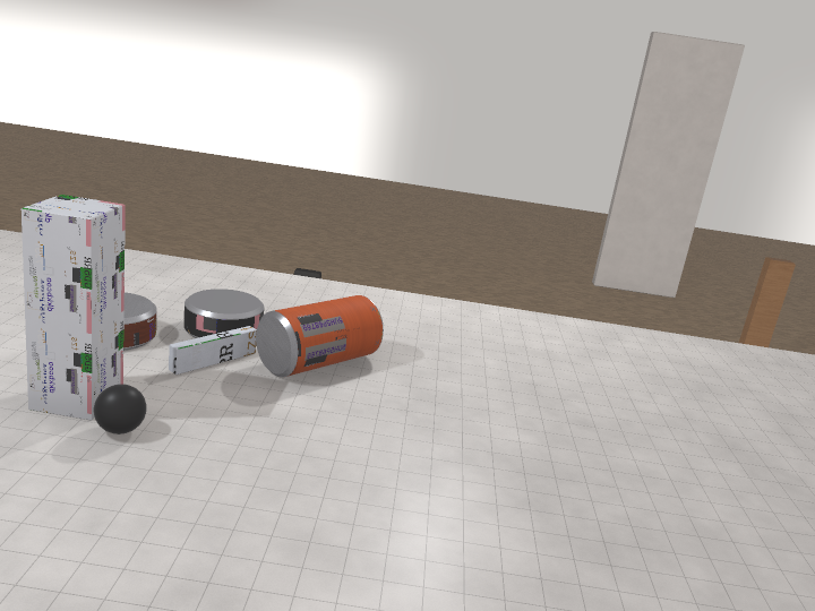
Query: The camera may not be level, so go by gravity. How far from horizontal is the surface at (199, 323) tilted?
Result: Roughly 90°
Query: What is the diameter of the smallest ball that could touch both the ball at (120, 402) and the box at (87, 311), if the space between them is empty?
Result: Roughly 8 mm
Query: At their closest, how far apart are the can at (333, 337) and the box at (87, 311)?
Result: Roughly 134 mm
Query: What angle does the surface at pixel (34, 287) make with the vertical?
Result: Roughly 0°
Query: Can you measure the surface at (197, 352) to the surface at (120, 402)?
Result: Roughly 143 mm
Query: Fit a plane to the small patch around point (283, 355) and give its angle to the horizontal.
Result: Roughly 90°
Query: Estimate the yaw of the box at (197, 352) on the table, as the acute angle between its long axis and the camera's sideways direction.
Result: Roughly 49°
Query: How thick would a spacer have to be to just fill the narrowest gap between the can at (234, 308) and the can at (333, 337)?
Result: Roughly 43 mm
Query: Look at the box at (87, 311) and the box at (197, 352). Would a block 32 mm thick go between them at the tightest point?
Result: Yes
